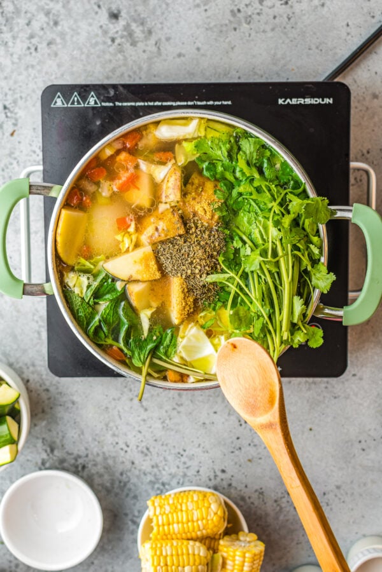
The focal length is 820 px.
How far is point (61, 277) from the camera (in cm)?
78.3
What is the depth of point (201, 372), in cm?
78.3
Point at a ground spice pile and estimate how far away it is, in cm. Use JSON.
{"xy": [193, 257], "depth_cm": 77.2}
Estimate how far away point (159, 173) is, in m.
0.775
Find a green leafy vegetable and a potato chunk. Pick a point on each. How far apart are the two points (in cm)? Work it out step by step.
Green leafy vegetable: at (265, 241), depth ≈ 74.3 cm
Potato chunk: at (134, 265), depth ≈ 77.4 cm
Offset across the image ≈ 12.2 cm
Depth offset = 77.4 − 74.3 = 3.1 cm
Total distance = √(offset across the image² + depth offset²) = √(12.2² + 3.1²) = 12.6 cm
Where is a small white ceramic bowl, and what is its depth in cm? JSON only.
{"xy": [232, 517], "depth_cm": 87.8}
